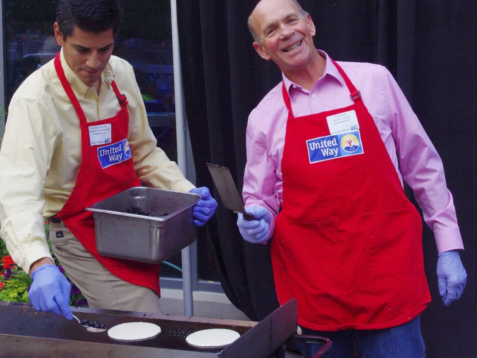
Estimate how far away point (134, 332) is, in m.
1.895
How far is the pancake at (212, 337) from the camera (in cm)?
184.0
